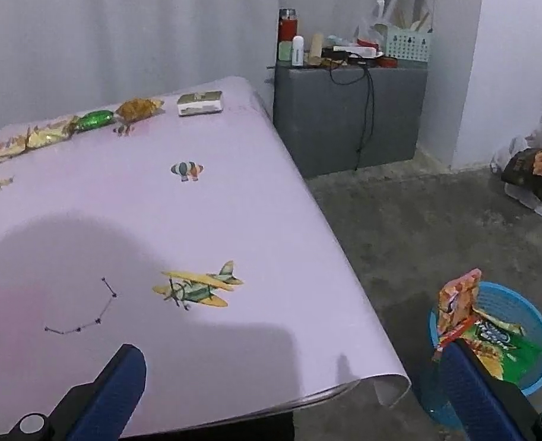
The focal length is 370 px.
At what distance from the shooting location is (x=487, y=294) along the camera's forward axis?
60.3 cm

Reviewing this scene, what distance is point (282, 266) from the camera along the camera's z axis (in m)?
0.29

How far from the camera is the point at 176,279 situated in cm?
28.3

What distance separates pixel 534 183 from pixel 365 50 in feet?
2.56

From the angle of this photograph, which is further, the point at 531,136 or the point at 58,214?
the point at 531,136

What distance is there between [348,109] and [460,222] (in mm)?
539

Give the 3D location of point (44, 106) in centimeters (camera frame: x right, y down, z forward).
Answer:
(-76.9, -39.9, 103.0)

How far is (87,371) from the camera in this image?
8.39 inches

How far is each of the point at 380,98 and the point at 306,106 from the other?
0.916 ft

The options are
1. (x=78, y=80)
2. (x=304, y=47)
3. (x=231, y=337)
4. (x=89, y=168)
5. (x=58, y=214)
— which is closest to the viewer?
(x=231, y=337)

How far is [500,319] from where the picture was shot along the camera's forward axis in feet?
1.97

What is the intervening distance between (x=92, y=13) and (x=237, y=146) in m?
0.89

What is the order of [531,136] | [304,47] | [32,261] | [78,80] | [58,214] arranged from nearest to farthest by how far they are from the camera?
[32,261]
[58,214]
[78,80]
[304,47]
[531,136]

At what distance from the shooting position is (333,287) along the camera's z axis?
273 mm

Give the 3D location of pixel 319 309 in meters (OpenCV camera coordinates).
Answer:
(0.035, 0.064, 0.255)

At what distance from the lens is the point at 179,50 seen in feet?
3.50

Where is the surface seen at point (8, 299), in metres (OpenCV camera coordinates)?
(-0.238, 0.065, 0.262)

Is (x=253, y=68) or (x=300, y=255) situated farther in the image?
(x=253, y=68)

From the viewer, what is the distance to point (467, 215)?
113.6cm

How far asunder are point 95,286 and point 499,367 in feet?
1.74

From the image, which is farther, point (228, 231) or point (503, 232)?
point (503, 232)

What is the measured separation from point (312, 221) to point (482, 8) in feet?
4.01

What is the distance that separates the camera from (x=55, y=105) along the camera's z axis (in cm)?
104.3
